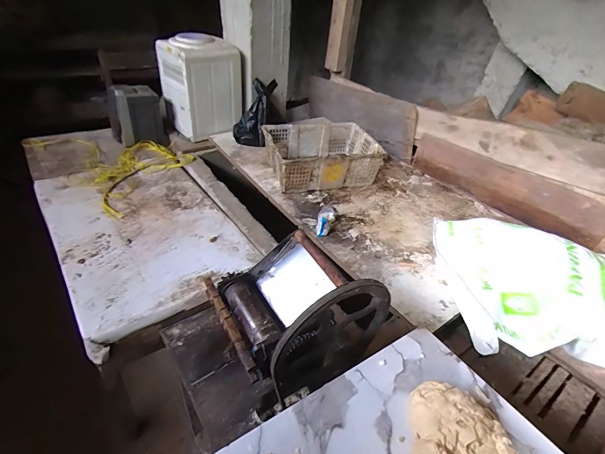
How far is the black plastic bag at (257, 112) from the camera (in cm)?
167.0
